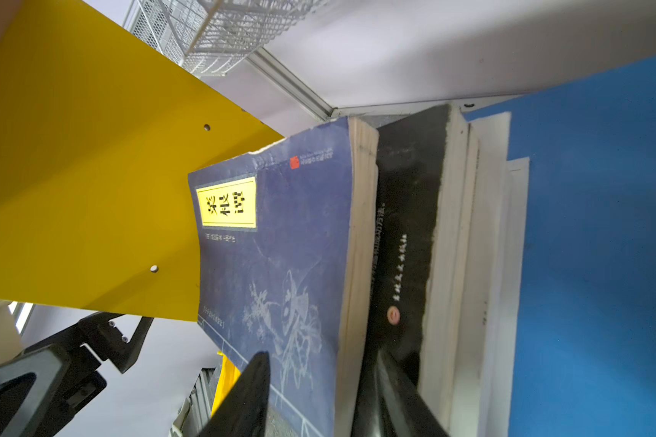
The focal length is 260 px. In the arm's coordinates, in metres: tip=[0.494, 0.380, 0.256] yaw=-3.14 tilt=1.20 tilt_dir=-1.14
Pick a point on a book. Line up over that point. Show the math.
Book: pixel (285, 202)
Going straight down, the gripper lands at: (339, 367)
Error right in the image ≈ -0.017 m
Error up in the image ≈ 0.074 m
Image right, in the arm's axes = (cos(yaw), sin(yaw)) = (cos(-3.14), sin(-3.14)) = (-1.000, -0.002)
Image up, in the arm's axes = (-sin(yaw), cos(yaw)) = (0.002, -1.000)
Move = error right · image right + error up · image up = -0.017 · (-1.000, -0.002) + 0.074 · (0.002, -1.000) = (0.017, -0.074) m
Target = tip + move = (0.494, 0.380) + (0.017, -0.074) = (0.511, 0.306) m
Distance to move = √(0.017² + (-0.074)²) = 0.076 m
Lined up before the move (within 0.02 m)? 0.076 ≥ 0.02, so no
